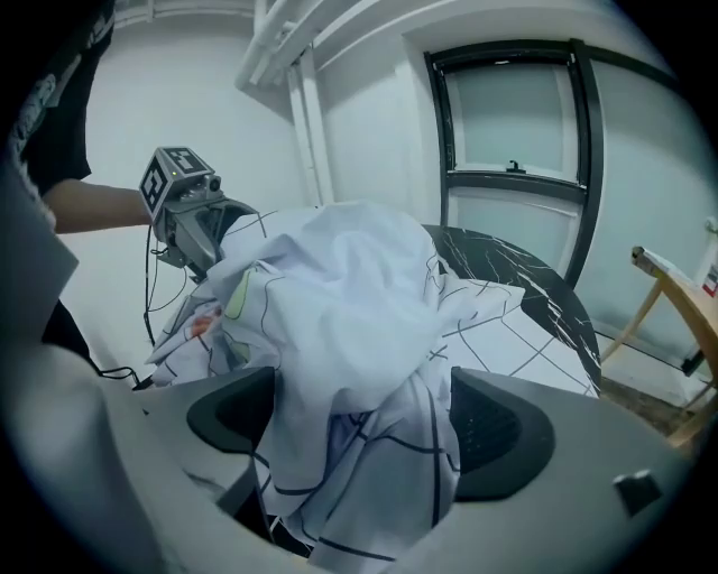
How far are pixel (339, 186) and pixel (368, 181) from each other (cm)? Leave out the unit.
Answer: 29.8
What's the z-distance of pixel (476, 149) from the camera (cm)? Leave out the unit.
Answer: 73.2
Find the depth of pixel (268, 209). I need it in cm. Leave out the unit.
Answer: 120.5
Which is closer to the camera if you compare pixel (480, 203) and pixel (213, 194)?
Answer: pixel (213, 194)
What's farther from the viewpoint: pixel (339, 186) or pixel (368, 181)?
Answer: pixel (339, 186)
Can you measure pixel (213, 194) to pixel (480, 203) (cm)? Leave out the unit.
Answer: 126.4
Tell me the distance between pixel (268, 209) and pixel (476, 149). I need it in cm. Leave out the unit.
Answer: 152.4
